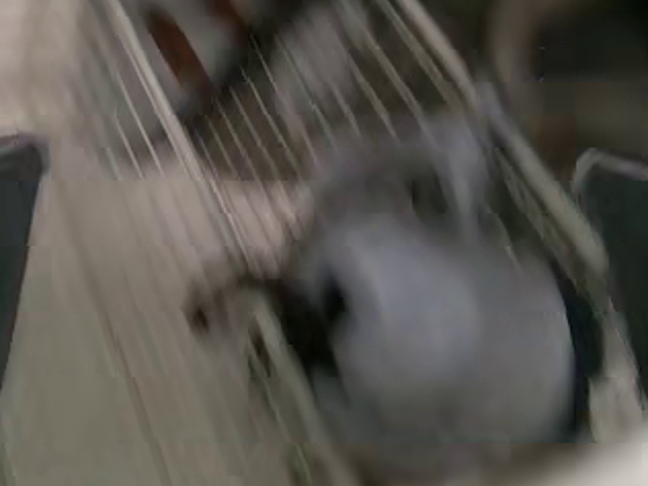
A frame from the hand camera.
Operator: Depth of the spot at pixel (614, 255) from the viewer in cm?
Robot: 9.7 cm
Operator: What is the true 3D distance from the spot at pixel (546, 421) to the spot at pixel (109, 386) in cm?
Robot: 17.2 cm
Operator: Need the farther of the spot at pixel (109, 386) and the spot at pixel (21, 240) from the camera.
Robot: The spot at pixel (109, 386)
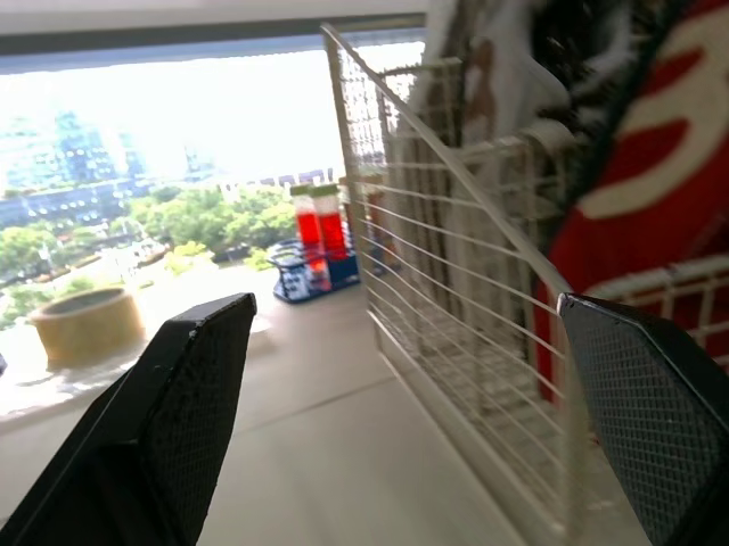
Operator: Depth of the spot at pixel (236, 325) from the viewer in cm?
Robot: 8.4 cm
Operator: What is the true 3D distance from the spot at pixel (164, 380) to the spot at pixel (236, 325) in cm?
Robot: 2.1 cm
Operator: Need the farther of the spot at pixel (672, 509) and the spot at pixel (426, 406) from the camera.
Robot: The spot at pixel (426, 406)
